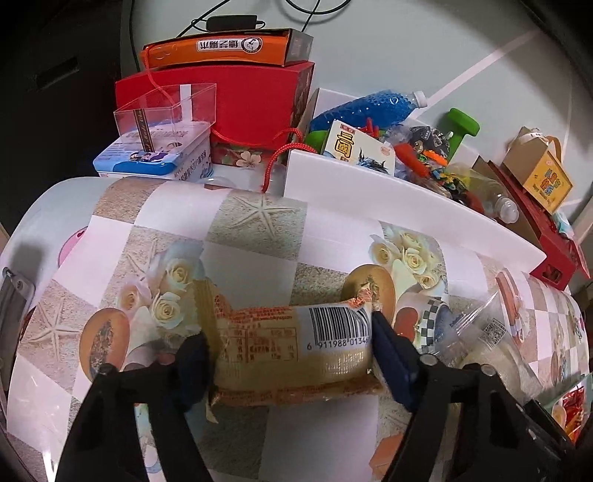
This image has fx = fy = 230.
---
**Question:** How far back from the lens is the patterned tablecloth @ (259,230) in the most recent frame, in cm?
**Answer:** 14.6

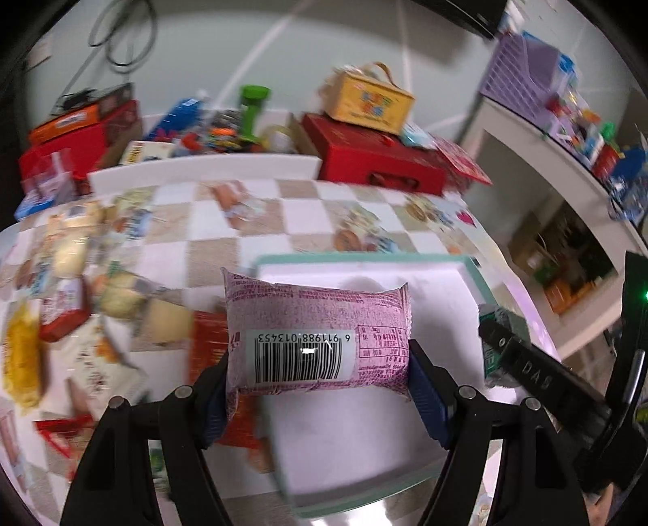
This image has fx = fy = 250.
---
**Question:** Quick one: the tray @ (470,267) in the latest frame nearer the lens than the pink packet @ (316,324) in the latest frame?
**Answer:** No

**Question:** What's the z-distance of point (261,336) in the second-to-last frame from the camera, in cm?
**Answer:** 8.5

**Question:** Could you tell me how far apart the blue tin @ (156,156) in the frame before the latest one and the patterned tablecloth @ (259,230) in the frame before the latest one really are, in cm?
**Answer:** 16.7

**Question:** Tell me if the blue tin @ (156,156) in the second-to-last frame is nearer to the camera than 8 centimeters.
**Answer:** No

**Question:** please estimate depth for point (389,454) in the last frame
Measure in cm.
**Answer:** 17.0

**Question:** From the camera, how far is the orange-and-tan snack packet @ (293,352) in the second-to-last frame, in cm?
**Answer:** 8.3

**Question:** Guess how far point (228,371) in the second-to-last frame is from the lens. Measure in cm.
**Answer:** 7.9

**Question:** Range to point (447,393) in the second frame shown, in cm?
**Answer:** 7.1

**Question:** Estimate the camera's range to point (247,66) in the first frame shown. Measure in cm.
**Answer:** 20.1

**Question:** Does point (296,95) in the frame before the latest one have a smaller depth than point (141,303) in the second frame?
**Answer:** No

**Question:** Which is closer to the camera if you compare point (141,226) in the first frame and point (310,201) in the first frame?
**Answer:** point (141,226) in the first frame

